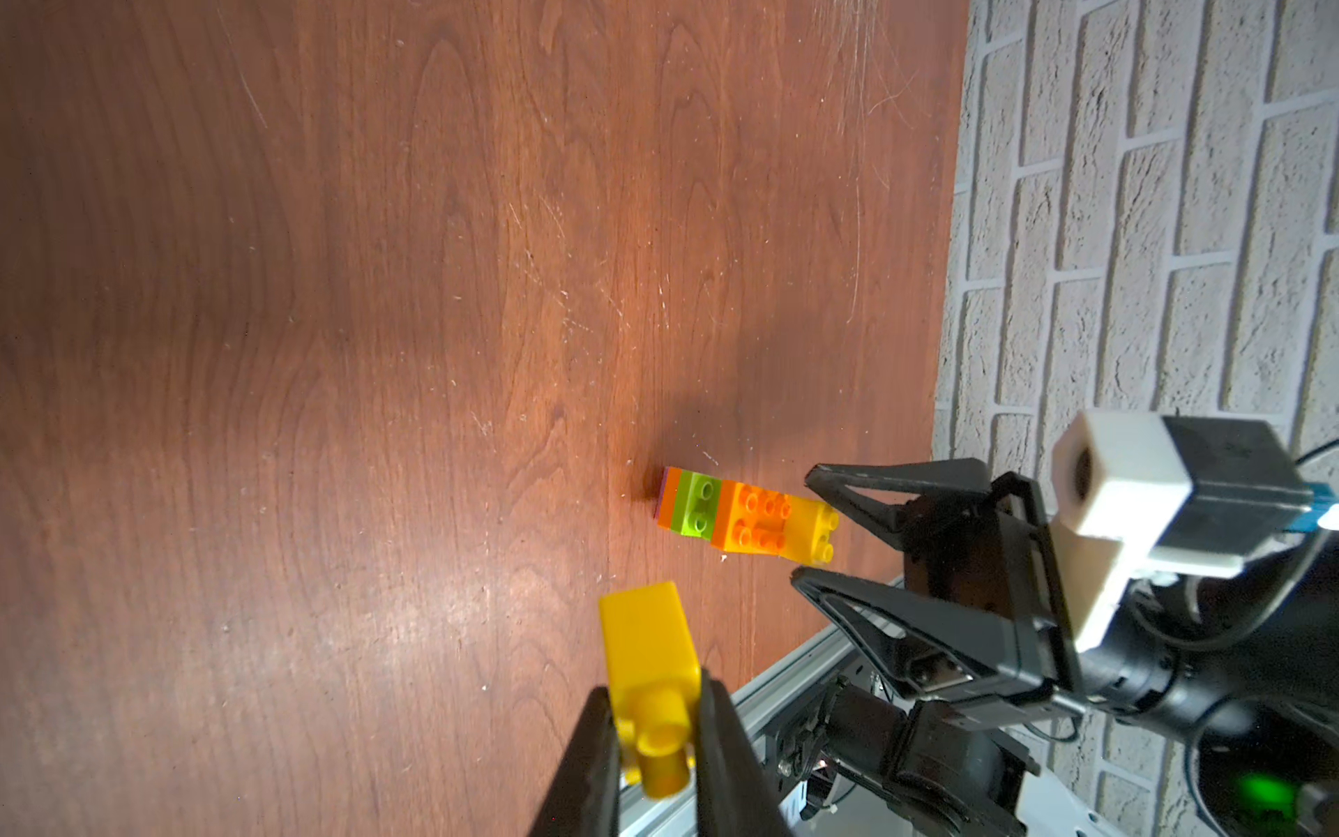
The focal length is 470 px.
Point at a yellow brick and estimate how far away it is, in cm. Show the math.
Position in the image: (648, 651)
Opposite edges: (610, 698), (701, 685)
Apparent size = √((701 − 610)² + (698 − 685)²) = 92 px
Real size ≈ 1.5 cm
Distance from the camera = focal length × real size ÷ apparent size = 470 × 1.5 ÷ 92 = 7.7 cm
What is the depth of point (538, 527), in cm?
23.2
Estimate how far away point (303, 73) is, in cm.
15.7
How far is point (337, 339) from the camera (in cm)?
17.1
